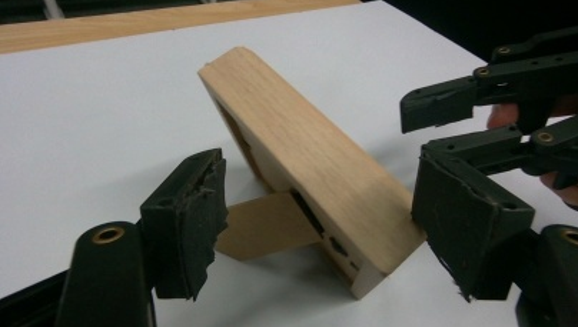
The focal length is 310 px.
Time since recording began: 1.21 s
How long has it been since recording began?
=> It has been 1.21 seconds since recording began.
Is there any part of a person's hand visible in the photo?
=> Yes, a bit of a person's hand can be seen at the right edge.
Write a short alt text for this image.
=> Black gripper around a propped-up wooden frame
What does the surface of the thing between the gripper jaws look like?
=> It has a pale tan wood grain with fine streaks running along it.
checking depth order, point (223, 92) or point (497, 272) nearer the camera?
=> Going with point (497, 272).
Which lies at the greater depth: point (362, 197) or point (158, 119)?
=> Probably point (158, 119).
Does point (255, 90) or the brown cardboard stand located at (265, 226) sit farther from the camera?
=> It's the brown cardboard stand located at (265, 226).
